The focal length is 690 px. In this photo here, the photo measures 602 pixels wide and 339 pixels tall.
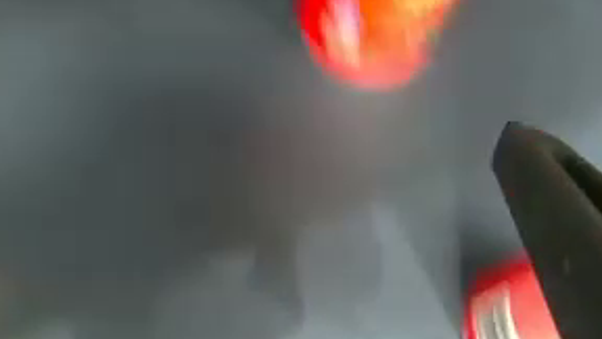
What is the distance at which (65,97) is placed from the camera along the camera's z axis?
1.034 ft

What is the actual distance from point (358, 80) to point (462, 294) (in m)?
0.109

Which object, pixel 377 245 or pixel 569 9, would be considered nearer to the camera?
pixel 377 245

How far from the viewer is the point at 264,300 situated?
0.950 feet

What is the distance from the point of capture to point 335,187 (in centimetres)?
31.6

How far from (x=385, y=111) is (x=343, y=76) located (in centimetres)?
2.6

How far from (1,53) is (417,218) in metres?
0.213

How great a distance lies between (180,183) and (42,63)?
9.4 centimetres

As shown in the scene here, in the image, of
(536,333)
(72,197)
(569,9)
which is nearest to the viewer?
(536,333)

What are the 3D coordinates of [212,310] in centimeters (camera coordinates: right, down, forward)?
(-3.8, 5.9, 28.4)

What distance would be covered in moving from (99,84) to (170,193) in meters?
0.067

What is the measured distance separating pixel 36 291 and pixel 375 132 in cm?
16.9

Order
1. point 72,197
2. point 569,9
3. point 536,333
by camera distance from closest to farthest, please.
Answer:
point 536,333 < point 72,197 < point 569,9

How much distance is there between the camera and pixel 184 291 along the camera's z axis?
286 millimetres

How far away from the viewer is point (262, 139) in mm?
320

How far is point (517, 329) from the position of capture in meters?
0.259

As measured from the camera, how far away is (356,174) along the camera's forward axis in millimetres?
320

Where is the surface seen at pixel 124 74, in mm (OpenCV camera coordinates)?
(-86, -46, 324)

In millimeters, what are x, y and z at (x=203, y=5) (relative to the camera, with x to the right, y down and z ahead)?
(-50, -84, 347)

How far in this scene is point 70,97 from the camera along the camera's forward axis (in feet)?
1.035

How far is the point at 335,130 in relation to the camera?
328 millimetres

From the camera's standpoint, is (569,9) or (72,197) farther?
(569,9)

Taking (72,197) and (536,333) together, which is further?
(72,197)
